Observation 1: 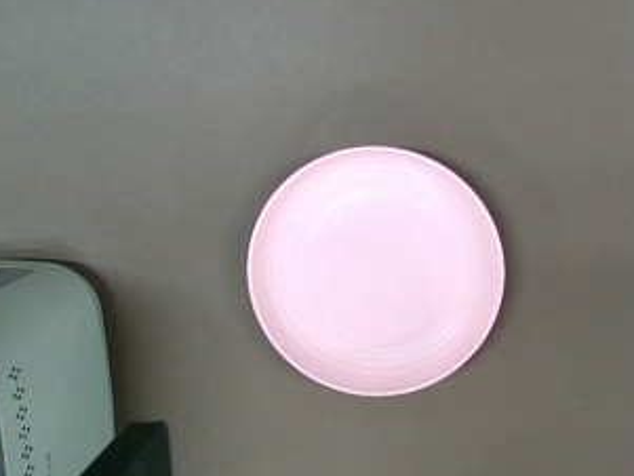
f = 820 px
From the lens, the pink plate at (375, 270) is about 0.662 m away.
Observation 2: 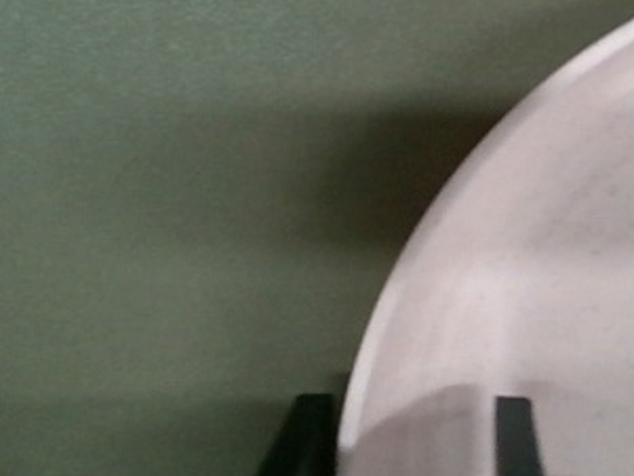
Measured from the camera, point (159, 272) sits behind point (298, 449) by 0.027 m.
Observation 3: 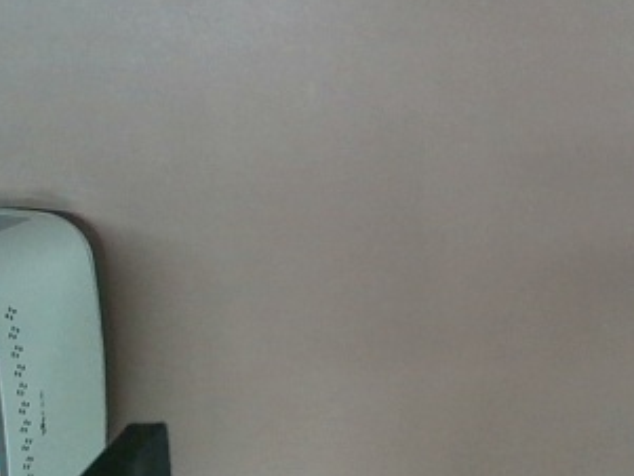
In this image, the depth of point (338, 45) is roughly 0.656 m.
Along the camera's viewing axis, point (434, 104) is 0.654 m out.
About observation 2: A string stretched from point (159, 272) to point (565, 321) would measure 0.083 m.
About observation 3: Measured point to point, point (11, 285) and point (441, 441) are 0.364 m apart.
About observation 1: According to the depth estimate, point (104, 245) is 0.698 m from the camera.
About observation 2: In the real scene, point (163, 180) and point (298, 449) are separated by 0.060 m, point to point.
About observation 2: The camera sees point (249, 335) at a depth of 0.176 m.
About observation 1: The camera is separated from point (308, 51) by 0.640 m.
